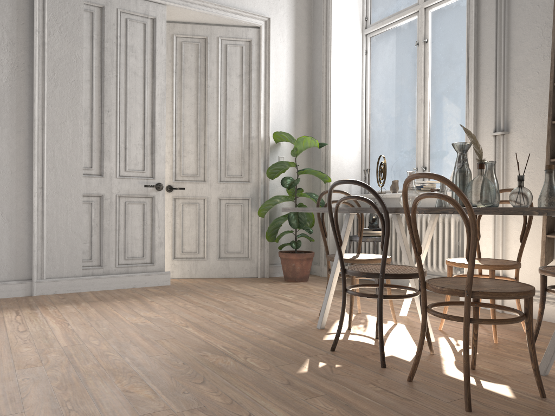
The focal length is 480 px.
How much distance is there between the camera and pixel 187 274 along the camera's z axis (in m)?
5.29

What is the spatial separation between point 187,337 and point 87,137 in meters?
2.49

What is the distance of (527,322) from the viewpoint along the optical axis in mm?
1993

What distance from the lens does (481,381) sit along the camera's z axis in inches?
85.1

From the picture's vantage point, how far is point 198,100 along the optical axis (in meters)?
5.31

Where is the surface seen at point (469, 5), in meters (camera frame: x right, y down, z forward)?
(1.56, -1.68, 3.90)

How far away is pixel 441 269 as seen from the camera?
4.26m

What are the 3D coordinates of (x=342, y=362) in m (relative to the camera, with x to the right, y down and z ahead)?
(0.33, 0.75, 2.42)

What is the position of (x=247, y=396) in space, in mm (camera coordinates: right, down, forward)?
(-123, 753, 1964)

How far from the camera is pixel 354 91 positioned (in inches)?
222

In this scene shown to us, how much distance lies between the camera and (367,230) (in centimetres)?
449

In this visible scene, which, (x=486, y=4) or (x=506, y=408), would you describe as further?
(x=486, y=4)

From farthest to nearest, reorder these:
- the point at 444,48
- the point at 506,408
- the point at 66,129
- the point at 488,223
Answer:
the point at 444,48 → the point at 66,129 → the point at 488,223 → the point at 506,408

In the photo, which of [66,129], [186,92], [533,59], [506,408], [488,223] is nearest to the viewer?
[506,408]

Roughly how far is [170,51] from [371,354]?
13.3 ft

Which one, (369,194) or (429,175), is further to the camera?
(369,194)

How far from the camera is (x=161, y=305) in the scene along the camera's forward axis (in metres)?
3.81

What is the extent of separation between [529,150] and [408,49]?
215cm

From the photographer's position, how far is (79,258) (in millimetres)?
4399

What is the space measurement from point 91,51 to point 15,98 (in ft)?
2.68

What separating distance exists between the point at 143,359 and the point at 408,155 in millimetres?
3666

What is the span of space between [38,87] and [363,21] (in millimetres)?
3630
